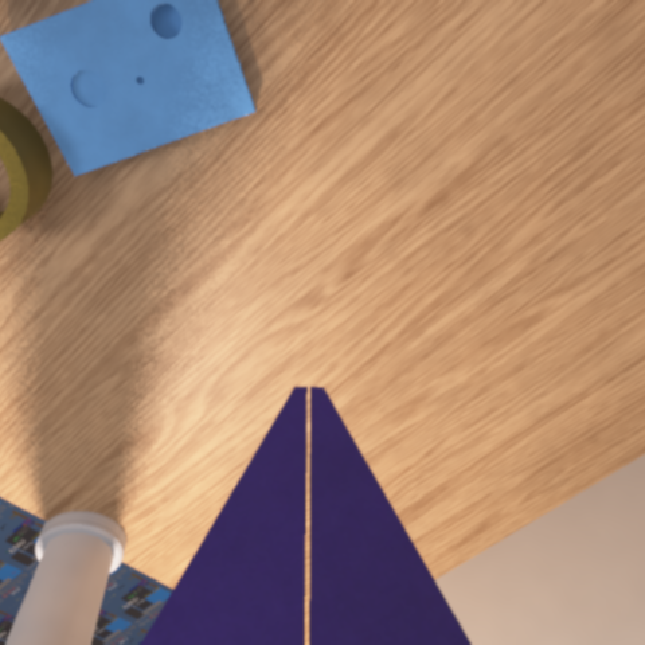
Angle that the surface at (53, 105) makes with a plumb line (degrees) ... 90
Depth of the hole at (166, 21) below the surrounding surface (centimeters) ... 1.1
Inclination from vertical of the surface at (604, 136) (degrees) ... 90
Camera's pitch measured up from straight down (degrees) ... 30
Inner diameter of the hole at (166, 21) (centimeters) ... 2.0
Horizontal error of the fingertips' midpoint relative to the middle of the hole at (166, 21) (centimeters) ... 10.6
